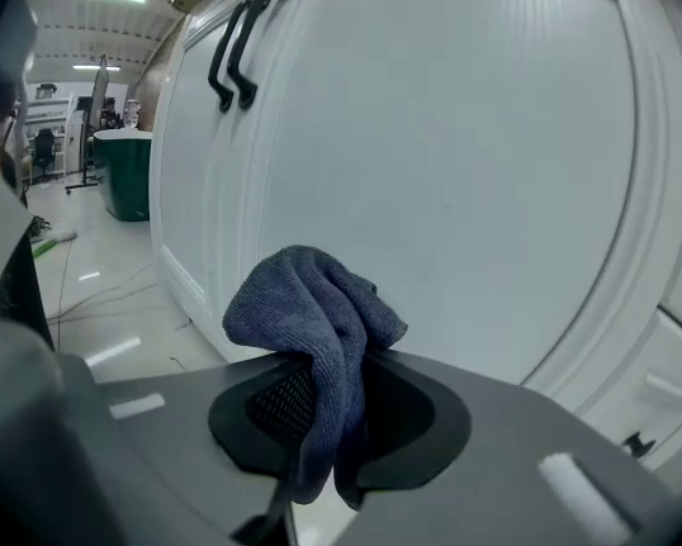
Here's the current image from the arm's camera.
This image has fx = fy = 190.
[request] Estimate the distance from the camera to the door panel located at (x=474, y=153). Report lengths in cm. Return JSON.
[reply] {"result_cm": 5.7}
[request] Find the depth of point (x=496, y=214). Report lengths in cm. Return JSON.
[reply] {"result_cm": 6.0}
[request] What's the z-distance of the cloth from the camera (cm)? Return JSON.
[reply] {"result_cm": 8.9}
